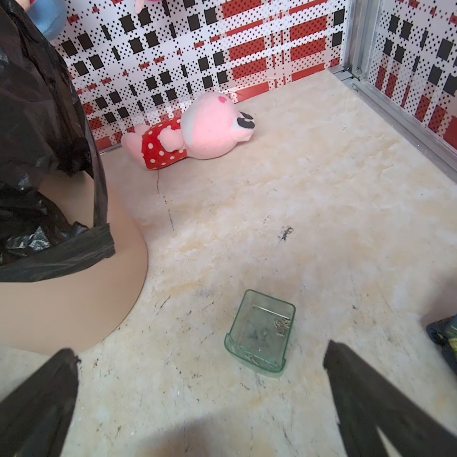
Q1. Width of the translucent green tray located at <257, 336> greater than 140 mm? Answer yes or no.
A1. No

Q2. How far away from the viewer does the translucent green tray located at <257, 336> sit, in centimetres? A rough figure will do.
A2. 27 cm

